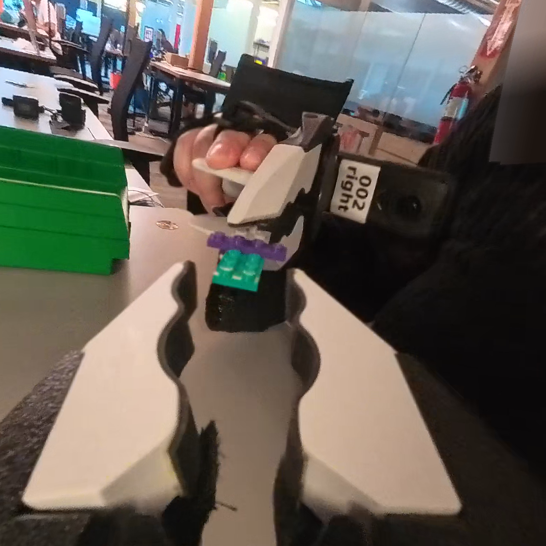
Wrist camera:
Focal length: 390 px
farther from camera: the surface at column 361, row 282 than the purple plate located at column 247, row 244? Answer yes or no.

yes

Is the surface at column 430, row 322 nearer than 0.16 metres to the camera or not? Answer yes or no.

no

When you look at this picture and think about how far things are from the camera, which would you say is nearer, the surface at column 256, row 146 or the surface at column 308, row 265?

the surface at column 256, row 146

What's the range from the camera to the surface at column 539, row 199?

0.259 metres

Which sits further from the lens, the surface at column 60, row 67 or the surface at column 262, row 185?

the surface at column 60, row 67

